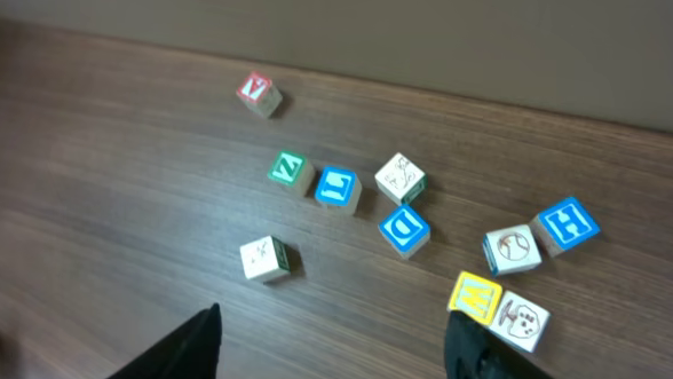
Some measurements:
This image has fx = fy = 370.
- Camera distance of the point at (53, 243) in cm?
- roughly 40.8 cm
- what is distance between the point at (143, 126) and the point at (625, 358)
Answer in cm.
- roughly 50.3 cm
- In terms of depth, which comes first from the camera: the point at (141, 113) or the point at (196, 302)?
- the point at (196, 302)
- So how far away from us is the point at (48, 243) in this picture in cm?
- roughly 40.9 cm
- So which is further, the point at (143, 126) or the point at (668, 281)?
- the point at (143, 126)
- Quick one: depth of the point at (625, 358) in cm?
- roughly 25.5 cm
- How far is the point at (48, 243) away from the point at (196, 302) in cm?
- roughly 20.9 cm
